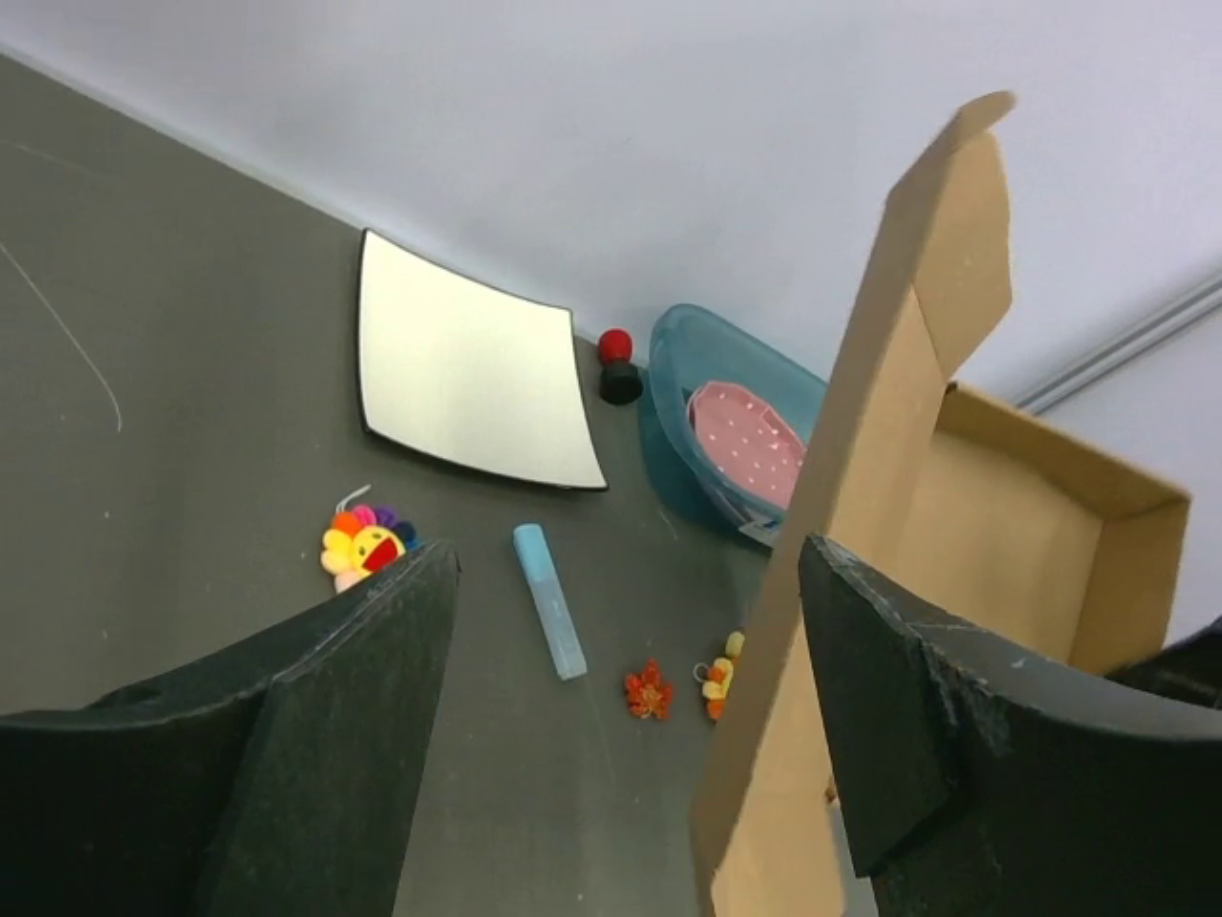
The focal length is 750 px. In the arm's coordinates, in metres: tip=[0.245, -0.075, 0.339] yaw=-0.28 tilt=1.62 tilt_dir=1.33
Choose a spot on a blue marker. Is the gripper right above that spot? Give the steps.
Blue marker: at (527, 535)
Spot straight below the gripper: (196, 890)
Offset right in the image ≈ 0.136 m
Offset up in the image ≈ 0.257 m
Image right, in the arm's axes = (cos(yaw), sin(yaw)) = (cos(-0.28), sin(-0.28)) = (0.961, -0.276)
Image up, in the arm's axes = (-sin(yaw), cos(yaw)) = (0.276, 0.961)
Move = offset right × image right + offset up × image up = 0.136 × (0.961, -0.276) + 0.257 × (0.276, 0.961) = (0.202, 0.209) m
New position = tip + move = (0.245, -0.075) + (0.202, 0.209) = (0.447, 0.134) m
Length of the move = √(0.202² + 0.209²) = 0.291 m
Lined up (within 0.02 m)? 0.291 ≥ 0.02, so no
